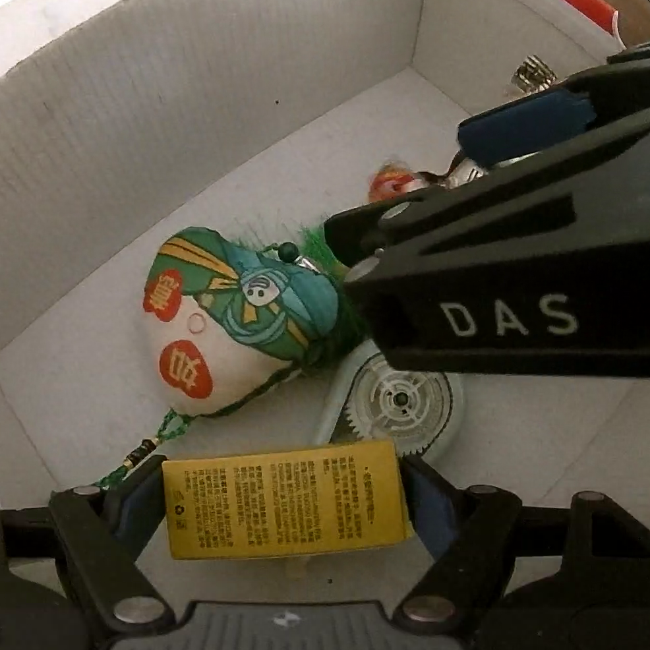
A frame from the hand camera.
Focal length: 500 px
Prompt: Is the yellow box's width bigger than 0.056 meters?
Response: No

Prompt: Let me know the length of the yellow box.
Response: 0.064 meters

